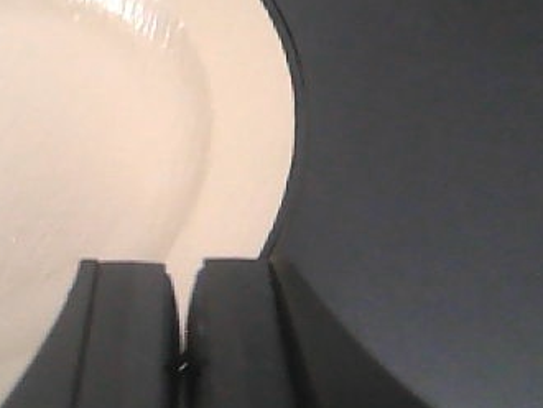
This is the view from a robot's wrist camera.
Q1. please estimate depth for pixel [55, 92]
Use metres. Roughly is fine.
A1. About 0.29 meters.

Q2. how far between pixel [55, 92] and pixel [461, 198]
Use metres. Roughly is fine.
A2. Estimated: 0.16 meters.

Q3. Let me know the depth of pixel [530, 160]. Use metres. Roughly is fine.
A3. Roughly 0.33 meters from the viewpoint.

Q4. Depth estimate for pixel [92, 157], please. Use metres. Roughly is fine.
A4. The camera is 0.28 meters from pixel [92, 157].

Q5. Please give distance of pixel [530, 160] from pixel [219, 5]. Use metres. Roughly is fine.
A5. That's roughly 0.14 meters.

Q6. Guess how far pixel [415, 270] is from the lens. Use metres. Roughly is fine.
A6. Roughly 0.31 meters.

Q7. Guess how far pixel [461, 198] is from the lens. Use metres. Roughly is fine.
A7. About 0.32 meters.

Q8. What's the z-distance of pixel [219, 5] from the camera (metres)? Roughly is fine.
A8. 0.29 meters from the camera.

